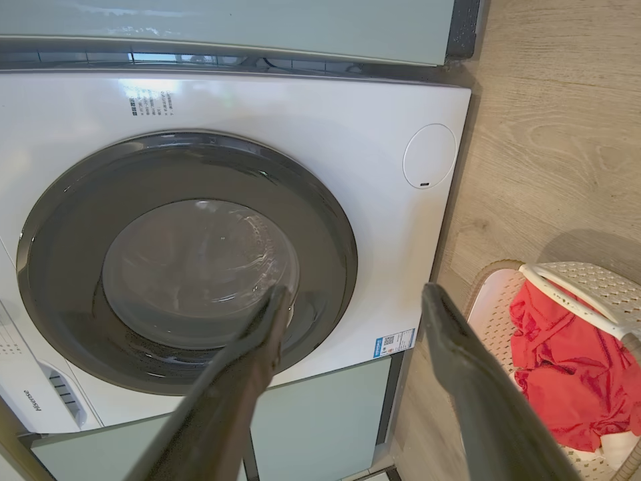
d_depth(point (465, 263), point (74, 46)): 25.0cm
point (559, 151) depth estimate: 42.9cm
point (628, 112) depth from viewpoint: 33.8cm
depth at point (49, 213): 43.6cm
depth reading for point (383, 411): 95.9cm
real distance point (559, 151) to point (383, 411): 83.6cm
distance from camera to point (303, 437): 88.3cm
